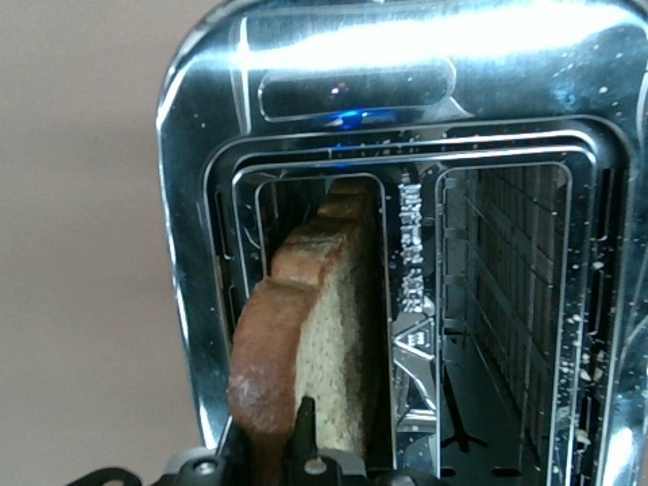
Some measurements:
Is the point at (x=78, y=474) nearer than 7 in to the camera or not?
no

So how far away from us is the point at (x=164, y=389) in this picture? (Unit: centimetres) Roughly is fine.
Depth: 39 cm.

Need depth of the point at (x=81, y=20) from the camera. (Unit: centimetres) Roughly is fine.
Estimated at 31 cm.

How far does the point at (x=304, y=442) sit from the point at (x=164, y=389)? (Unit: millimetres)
My estimate is 290 mm.

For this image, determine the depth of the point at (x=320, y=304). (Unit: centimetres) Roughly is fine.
Roughly 15 cm.

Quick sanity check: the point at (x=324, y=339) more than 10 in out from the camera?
no

